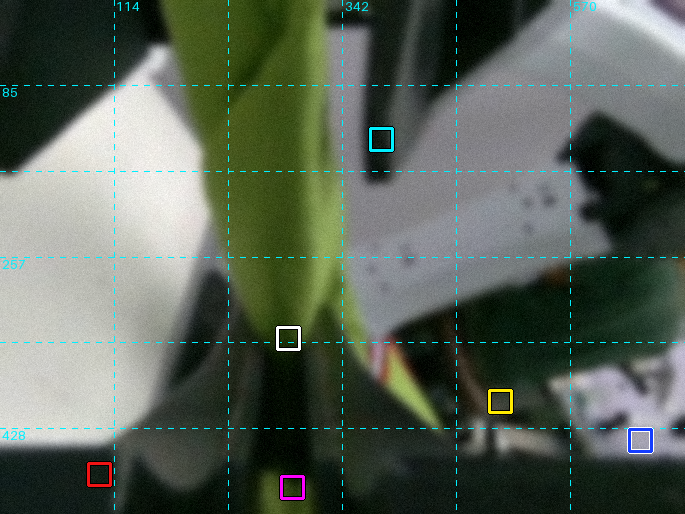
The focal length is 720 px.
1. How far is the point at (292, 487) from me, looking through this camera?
About 12.7 cm
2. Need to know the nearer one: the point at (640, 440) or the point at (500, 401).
The point at (500, 401)
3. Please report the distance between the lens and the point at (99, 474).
About 3.3 cm
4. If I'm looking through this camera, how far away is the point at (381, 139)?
About 12.2 cm
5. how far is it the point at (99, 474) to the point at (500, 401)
About 234.8 cm
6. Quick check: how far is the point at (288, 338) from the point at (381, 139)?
About 3.7 cm
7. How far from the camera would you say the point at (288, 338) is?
About 12.3 cm
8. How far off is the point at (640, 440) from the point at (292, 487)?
About 382.4 cm
